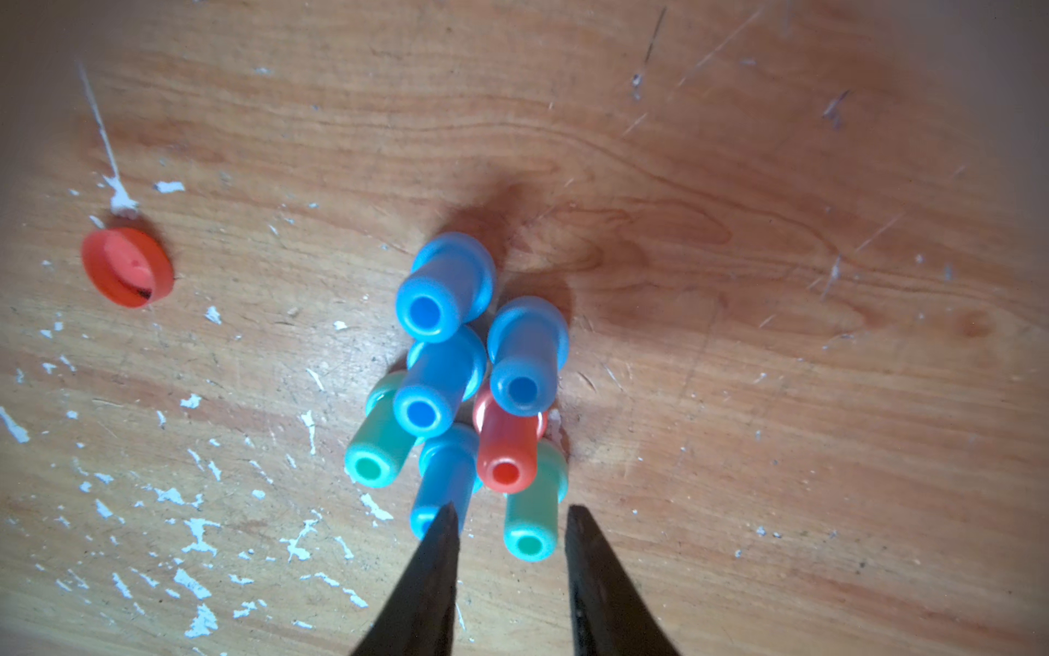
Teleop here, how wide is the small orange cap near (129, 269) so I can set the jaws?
Around 28 mm across.
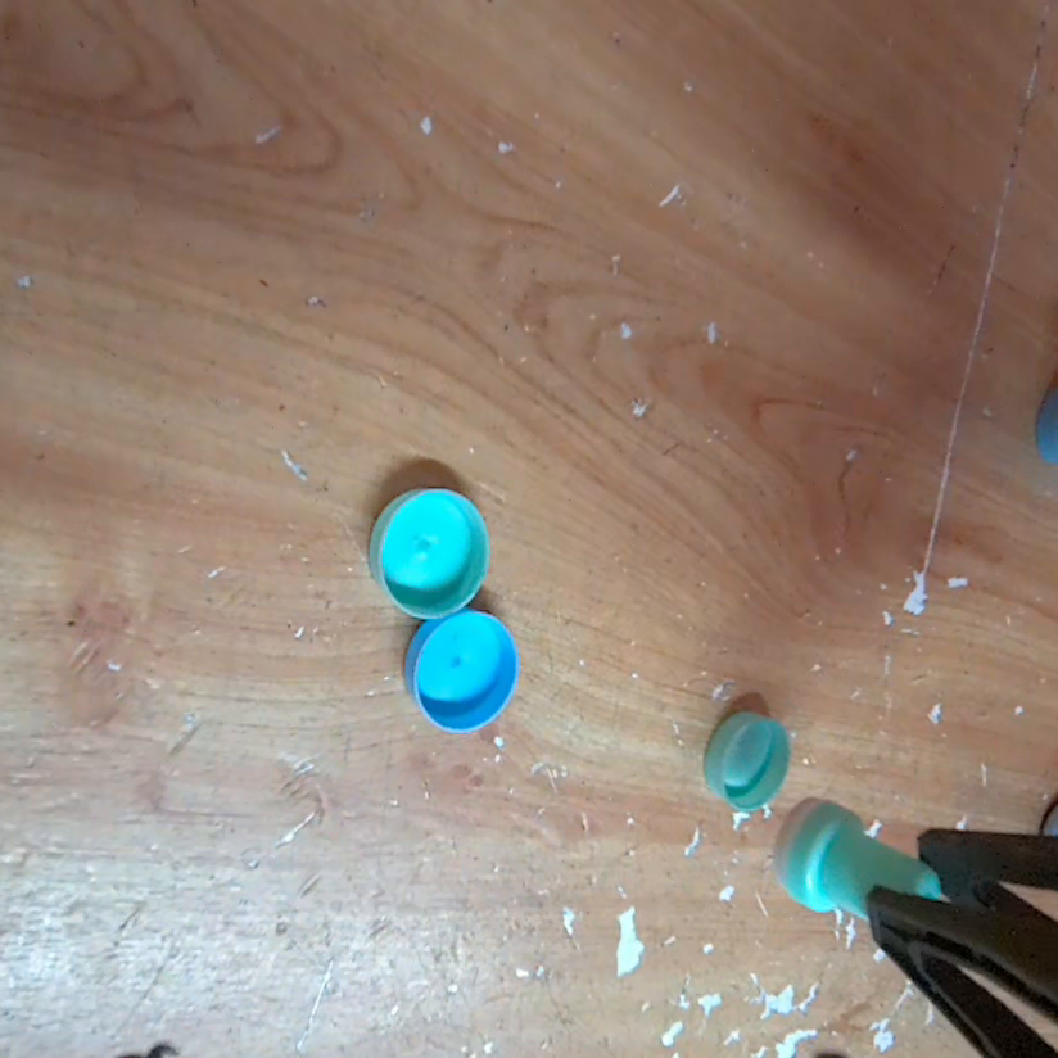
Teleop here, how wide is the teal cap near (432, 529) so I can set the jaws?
Around 27 mm across.
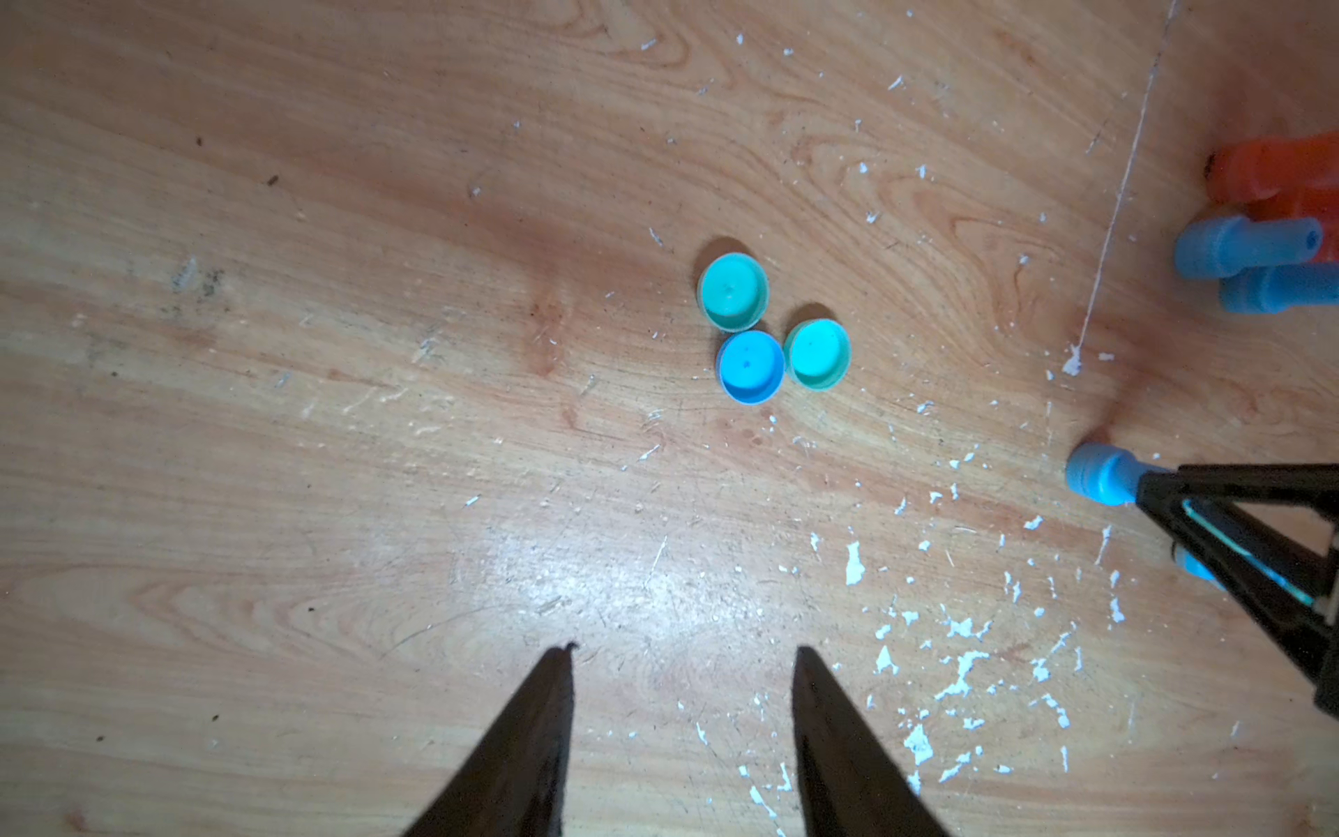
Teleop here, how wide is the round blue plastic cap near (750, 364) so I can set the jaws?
Around 27 mm across.
